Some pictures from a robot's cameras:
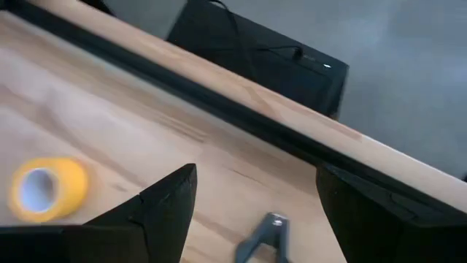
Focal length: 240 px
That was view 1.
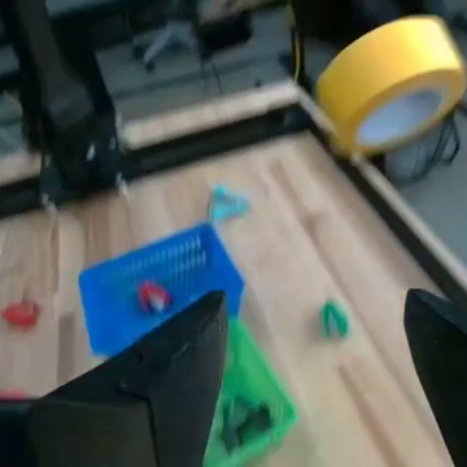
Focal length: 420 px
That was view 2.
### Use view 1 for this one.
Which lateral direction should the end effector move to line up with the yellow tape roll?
Left

